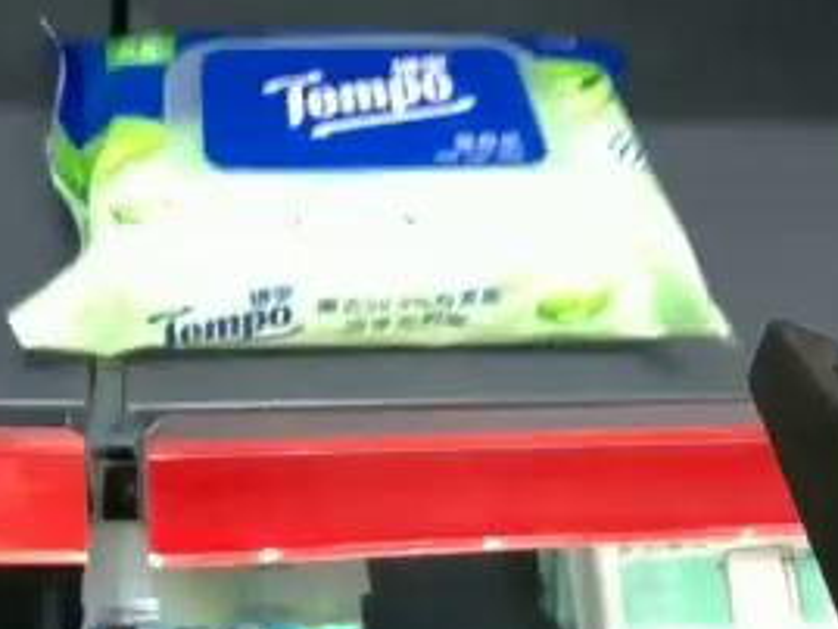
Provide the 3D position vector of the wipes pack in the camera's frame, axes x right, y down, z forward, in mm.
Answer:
[19, -54, 277]
